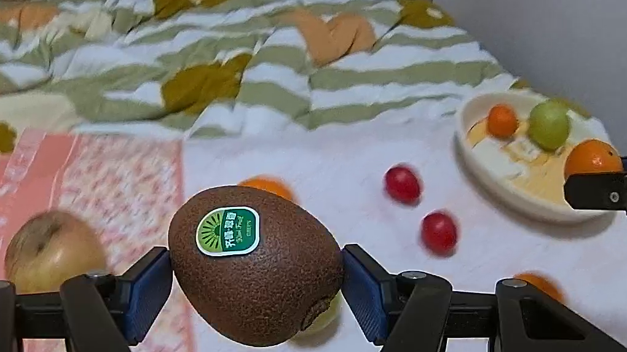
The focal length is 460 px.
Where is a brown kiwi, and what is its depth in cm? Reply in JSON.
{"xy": [257, 265], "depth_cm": 13.1}
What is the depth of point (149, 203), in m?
0.38
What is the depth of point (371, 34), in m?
1.03
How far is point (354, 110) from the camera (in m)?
0.83
